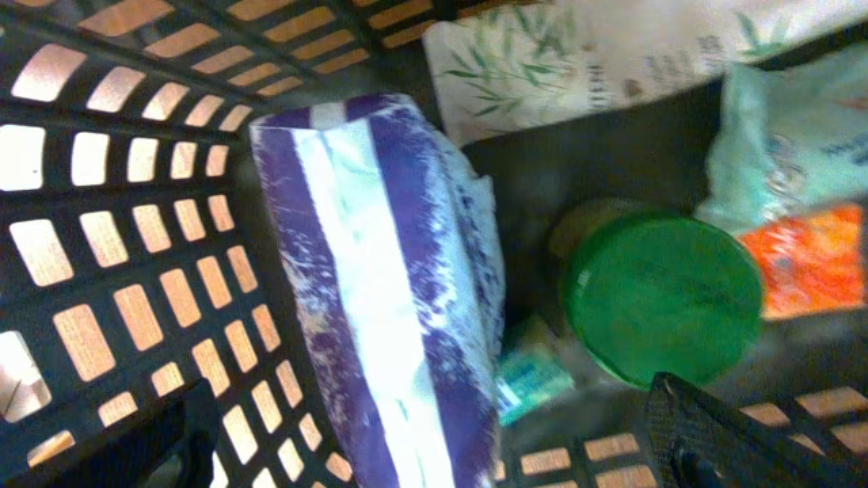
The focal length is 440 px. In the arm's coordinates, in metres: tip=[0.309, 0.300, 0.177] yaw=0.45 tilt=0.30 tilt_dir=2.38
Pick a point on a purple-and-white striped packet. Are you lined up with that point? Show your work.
Purple-and-white striped packet: pixel (387, 298)
Spot straight below the gripper: (446, 332)
Error right in the image ≈ -0.018 m
Error up in the image ≈ 0.010 m
Image right, in the arm's axes = (cos(yaw), sin(yaw)) = (cos(0.45), sin(0.45)) = (0.900, 0.435)
Image up, in the arm's axes = (-sin(yaw), cos(yaw)) = (-0.435, 0.900)
Move = error right * image right + error up * image up = -0.018 * (0.900, 0.435) + 0.010 * (-0.435, 0.900) = (-0.021, 0.001) m
New position = tip + move = (0.309, 0.300) + (-0.021, 0.001) = (0.288, 0.301) m
Distance to move = sqrt((-0.021)^2 + 0.001^2) = 0.021 m
Lined up (within 0.02 m)? 0.021 >= 0.02, so no
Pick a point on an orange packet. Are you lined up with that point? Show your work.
Orange packet: pixel (813, 258)
Spot straight below the gripper: (446, 332)
Error right in the image ≈ 0.164 m
Error up in the image ≈ 0.009 m
Image right, in the arm's axes = (cos(yaw), sin(yaw)) = (cos(0.45), sin(0.45)) = (0.900, 0.435)
Image up, in the arm's axes = (-sin(yaw), cos(yaw)) = (-0.435, 0.900)
Move = error right * image right + error up * image up = 0.164 * (0.900, 0.435) + 0.009 * (-0.435, 0.900) = (0.144, 0.079) m
New position = tip + move = (0.309, 0.300) + (0.144, 0.079) = (0.453, 0.379) m
Distance to move = sqrt(0.144^2 + 0.079^2) = 0.164 m
Lined up (within 0.02 m)? 0.164 >= 0.02, so no
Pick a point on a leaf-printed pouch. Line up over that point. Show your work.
Leaf-printed pouch: pixel (597, 61)
Spot straight below the gripper: (446, 332)
Error right in the image ≈ 0.055 m
Error up in the image ≈ 0.093 m
Image right, in the arm's axes = (cos(yaw), sin(yaw)) = (cos(0.45), sin(0.45)) = (0.900, 0.435)
Image up, in the arm's axes = (-sin(yaw), cos(yaw)) = (-0.435, 0.900)
Move = error right * image right + error up * image up = 0.055 * (0.900, 0.435) + 0.093 * (-0.435, 0.900) = (0.009, 0.108) m
New position = tip + move = (0.309, 0.300) + (0.009, 0.108) = (0.318, 0.408) m
Distance to move = sqrt(0.009^2 + 0.108^2) = 0.108 m
Lined up already (within 0.02 m)? 0.108 >= 0.02, so no
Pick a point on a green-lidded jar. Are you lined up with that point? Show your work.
Green-lidded jar: pixel (663, 301)
Spot straight below the gripper: (446, 332)
Error right in the image ≈ 0.076 m
Error up in the image ≈ 0.002 m
Image right, in the arm's axes = (cos(yaw), sin(yaw)) = (cos(0.45), sin(0.45)) = (0.900, 0.435)
Image up, in the arm's axes = (-sin(yaw), cos(yaw)) = (-0.435, 0.900)
Move = error right * image right + error up * image up = 0.076 * (0.900, 0.435) + 0.002 * (-0.435, 0.900) = (0.068, 0.035) m
New position = tip + move = (0.309, 0.300) + (0.068, 0.035) = (0.377, 0.335) m
Distance to move = sqrt(0.068^2 + 0.035^2) = 0.076 m
Lined up (within 0.02 m)? 0.076 >= 0.02, so no
